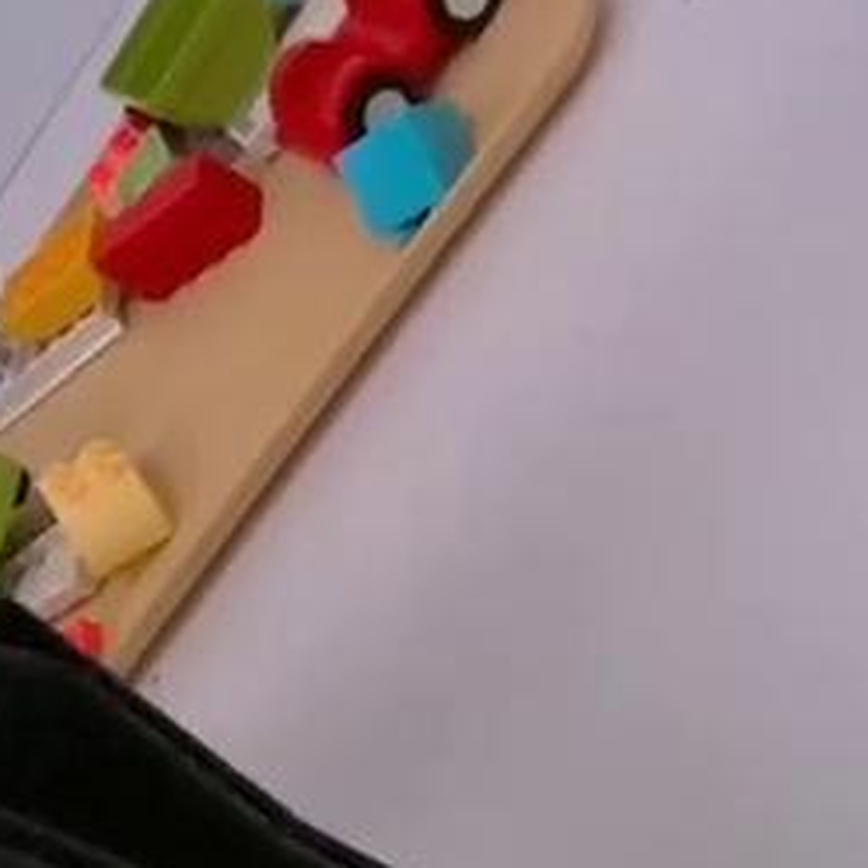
Which way, left or right in the image, would the bright blue block at <411, 159> be shoved if the red block at <194, 215> were pushed straight into it?
A: left
B: right
B
Which way would a fan aimed from the red block at <194, 215> at the bright blue block at <411, 159> push the air, left or right as seen by the camera?
A: left
B: right
B
